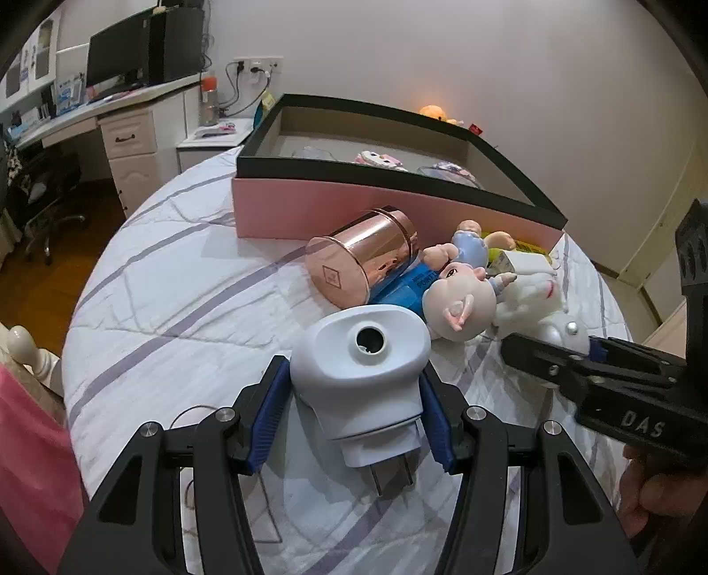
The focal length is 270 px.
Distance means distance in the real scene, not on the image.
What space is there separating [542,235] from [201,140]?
122.1 centimetres

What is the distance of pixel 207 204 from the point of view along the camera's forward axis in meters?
0.190

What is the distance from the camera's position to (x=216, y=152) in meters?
0.919

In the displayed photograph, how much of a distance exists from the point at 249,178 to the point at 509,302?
16.2cm

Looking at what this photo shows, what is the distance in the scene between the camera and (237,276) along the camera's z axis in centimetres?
14.9

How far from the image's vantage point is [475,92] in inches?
39.22

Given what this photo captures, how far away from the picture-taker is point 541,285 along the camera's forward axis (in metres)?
0.124

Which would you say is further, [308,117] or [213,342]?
[308,117]

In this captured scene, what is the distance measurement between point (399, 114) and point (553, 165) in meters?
1.630

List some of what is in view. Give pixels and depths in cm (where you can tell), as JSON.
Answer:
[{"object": "rose-gold cylinder", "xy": [363, 261], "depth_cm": 12.9}, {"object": "monitor", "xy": [124, 58]}, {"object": "pink storage box", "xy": [276, 207], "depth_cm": 16.2}]

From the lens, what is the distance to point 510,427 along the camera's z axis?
0.068m

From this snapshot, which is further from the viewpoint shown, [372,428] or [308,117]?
[308,117]

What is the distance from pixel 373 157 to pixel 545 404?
0.238 meters

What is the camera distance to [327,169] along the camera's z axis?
5.82 inches

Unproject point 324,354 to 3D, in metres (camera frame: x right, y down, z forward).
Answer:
(-0.007, 0.019, 0.078)

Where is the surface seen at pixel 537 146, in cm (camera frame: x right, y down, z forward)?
(112.7, -85.5, 115.7)

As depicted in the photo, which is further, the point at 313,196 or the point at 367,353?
the point at 313,196

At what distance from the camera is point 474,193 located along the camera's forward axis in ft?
0.542
